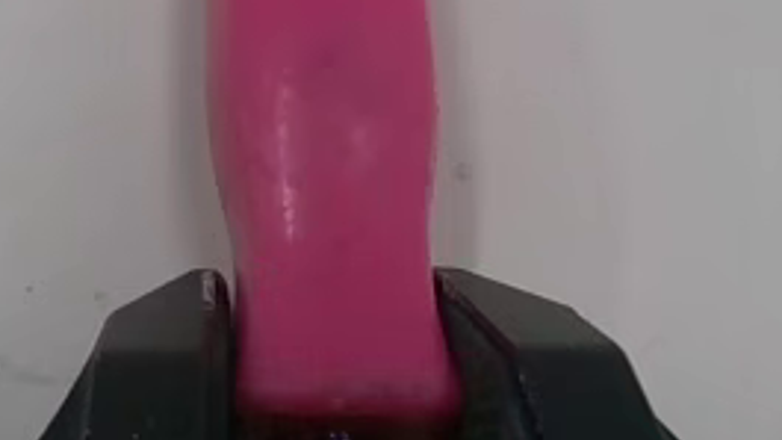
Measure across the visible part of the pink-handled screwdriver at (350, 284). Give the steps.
Actual size ≈ 1.5 cm
Endpoints: (237, 293), (432, 279)
Size in pixels = √((432 − 237)² + (293 − 279)²) = 196 px
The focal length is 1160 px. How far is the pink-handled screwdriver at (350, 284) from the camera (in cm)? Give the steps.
Depth = focal length × actual size / size in pixels = 1160 × 1.5 / 196 = 8.9 cm
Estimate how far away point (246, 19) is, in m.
0.100
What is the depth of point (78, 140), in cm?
11.2
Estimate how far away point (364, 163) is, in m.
0.093
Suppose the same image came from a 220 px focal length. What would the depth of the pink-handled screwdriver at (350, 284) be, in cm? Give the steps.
Depth = focal length × actual size / size in pixels = 220 × 1.5 / 196 = 1.7 cm
